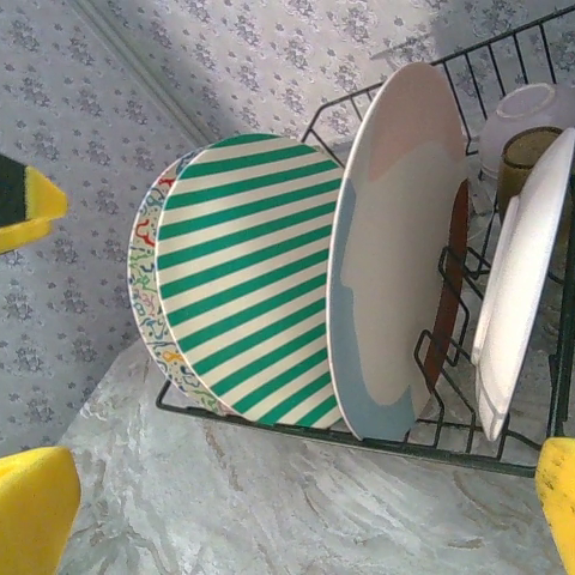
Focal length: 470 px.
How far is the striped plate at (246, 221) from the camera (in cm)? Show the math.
Actual size: about 22.9 cm
Edges: (247, 419), (249, 135)
Size in pixels = sqrt((249 - 247)^2 + (419 - 135)^2) = 284 px
Distance = focal length * actual size / size in pixels = 470 * 22.9 / 284 = 37.9 cm
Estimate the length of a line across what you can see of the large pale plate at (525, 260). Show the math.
Actual size: about 15.7 cm
Edges: (480, 420), (552, 144)
Size in pixels = sqrt((552 - 480)^2 + (420 - 144)^2) = 285 px
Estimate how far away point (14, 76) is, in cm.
73.3
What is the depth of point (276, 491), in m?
0.431
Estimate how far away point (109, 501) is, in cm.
56.1
